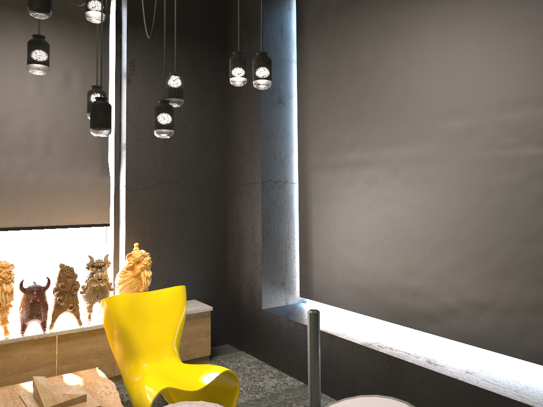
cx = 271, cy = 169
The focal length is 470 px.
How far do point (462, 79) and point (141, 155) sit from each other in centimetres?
297

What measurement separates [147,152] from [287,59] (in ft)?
5.59

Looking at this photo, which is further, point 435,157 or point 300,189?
point 300,189

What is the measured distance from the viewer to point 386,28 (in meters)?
3.84

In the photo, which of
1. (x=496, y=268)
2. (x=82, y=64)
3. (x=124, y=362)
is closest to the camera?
(x=496, y=268)

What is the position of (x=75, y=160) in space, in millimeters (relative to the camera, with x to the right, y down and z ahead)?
(-1868, -88, 4473)

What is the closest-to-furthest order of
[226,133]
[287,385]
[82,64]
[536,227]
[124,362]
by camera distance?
[536,227] < [124,362] < [287,385] < [82,64] < [226,133]

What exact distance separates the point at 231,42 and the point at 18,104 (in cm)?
220

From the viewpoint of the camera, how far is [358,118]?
409 centimetres

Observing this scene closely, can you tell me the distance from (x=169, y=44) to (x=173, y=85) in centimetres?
185

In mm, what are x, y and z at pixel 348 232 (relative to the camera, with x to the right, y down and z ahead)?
(683, 562, 4153)

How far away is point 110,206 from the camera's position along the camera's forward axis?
4.62 meters

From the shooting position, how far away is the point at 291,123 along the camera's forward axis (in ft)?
15.8

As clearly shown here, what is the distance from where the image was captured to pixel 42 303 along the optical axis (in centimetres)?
365

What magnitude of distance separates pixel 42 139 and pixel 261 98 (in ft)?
6.82

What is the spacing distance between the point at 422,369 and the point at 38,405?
2.39 meters

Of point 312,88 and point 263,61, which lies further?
point 312,88

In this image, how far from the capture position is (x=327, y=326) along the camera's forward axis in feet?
12.7

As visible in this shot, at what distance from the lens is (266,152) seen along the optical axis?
182 inches

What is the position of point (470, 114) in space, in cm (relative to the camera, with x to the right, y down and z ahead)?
(136, -37, 320)

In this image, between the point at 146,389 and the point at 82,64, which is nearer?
the point at 146,389

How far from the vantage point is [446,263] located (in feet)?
10.9

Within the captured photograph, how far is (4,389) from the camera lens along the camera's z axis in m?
3.14
